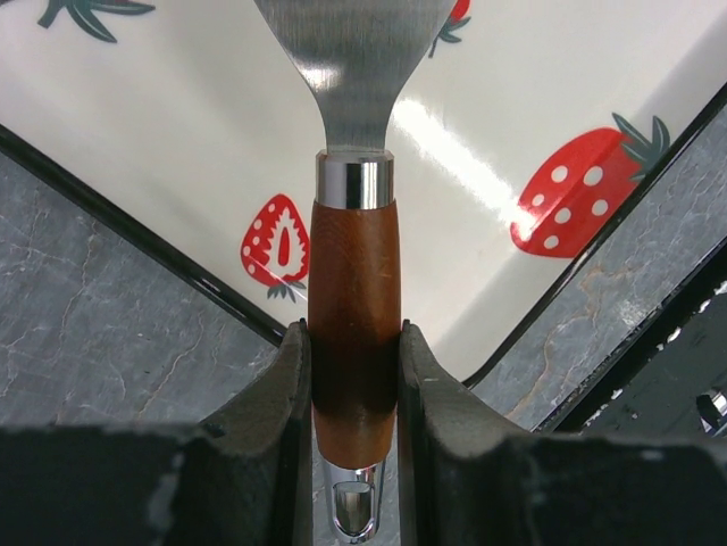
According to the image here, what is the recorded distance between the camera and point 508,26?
0.667 ft

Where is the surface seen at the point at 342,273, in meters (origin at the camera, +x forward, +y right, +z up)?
(0.121, -0.005, 0.000)

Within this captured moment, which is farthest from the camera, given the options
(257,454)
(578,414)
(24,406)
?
(578,414)

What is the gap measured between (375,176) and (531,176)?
12.9 centimetres

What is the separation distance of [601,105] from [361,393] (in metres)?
0.171

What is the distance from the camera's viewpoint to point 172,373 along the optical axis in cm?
22.4

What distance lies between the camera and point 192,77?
0.636 ft

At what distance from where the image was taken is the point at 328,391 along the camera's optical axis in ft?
0.436

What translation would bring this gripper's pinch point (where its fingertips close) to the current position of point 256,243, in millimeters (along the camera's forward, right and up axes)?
(62, -45, 31)

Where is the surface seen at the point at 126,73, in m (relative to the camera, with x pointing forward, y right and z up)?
(0.191, -0.092, 0.077)

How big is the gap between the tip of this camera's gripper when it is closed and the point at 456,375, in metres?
0.094

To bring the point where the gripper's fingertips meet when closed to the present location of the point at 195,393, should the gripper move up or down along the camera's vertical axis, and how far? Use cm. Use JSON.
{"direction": "down", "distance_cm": 3.6}

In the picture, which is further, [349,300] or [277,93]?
[277,93]

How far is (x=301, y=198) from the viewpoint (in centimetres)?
20.9

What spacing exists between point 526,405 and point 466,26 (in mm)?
180

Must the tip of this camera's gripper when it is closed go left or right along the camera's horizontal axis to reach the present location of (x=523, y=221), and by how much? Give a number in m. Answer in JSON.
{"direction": "right", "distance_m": 0.073}

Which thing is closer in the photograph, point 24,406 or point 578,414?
point 24,406

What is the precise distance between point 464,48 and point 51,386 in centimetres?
23.1

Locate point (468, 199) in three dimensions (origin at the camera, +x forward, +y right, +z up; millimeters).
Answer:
(218, 47, 32)

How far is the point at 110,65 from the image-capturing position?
0.190 meters

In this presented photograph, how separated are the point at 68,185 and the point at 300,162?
0.091 meters

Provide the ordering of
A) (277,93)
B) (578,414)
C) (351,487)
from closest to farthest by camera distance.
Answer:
(351,487), (277,93), (578,414)

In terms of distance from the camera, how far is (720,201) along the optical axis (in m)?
0.235

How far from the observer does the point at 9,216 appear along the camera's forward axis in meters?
0.201

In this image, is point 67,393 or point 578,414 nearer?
point 67,393

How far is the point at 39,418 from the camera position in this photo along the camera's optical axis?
22.2 centimetres

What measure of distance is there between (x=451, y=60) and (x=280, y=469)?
0.598 ft
